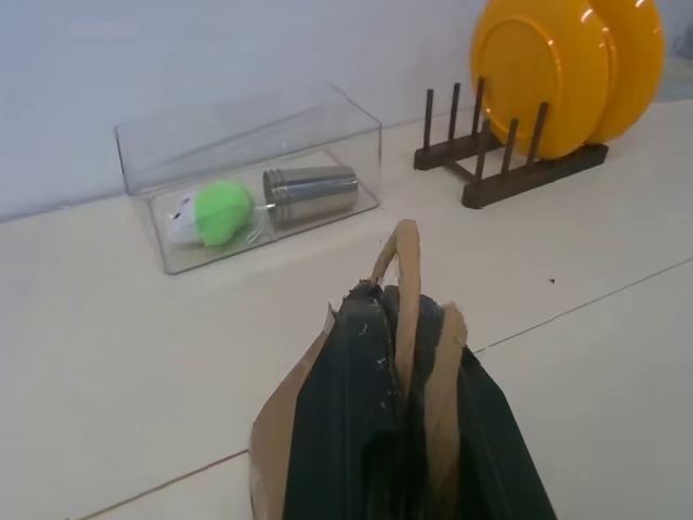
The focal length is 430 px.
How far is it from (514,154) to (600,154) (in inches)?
3.91

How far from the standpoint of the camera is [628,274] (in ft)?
1.248

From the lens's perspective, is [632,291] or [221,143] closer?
[632,291]

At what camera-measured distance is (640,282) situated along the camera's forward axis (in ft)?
1.230

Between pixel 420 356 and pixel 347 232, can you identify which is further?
pixel 347 232

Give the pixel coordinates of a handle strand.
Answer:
[407,293]

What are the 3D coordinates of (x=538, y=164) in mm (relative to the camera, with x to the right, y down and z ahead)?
(223, -116, 494)

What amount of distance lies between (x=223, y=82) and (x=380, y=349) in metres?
0.498

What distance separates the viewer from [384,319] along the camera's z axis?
0.241 ft

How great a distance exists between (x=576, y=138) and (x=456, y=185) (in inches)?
5.19

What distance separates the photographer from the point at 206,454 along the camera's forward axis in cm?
27.8

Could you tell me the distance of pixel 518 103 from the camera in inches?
18.80

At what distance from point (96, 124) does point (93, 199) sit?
0.300ft

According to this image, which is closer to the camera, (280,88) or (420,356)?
(420,356)

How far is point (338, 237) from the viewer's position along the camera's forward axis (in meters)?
0.438

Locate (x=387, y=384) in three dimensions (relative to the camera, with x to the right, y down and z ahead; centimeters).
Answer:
(0.6, 1.8, 6.4)

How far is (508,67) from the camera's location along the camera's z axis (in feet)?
1.529

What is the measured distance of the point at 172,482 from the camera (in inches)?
10.48
